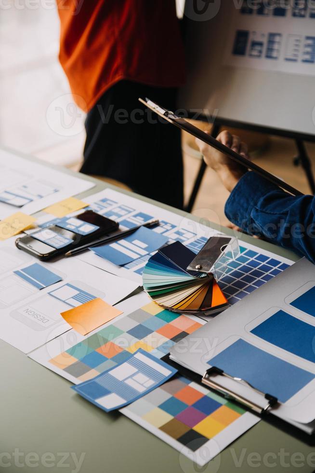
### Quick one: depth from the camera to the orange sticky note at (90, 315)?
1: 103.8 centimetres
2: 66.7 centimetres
1

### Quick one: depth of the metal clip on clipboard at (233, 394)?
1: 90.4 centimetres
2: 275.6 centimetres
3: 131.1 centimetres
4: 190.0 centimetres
1

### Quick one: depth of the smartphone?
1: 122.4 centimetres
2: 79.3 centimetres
1

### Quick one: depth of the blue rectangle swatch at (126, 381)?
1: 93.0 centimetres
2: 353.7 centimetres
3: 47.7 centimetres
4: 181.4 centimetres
1

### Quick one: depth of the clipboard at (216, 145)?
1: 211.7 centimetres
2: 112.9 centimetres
2

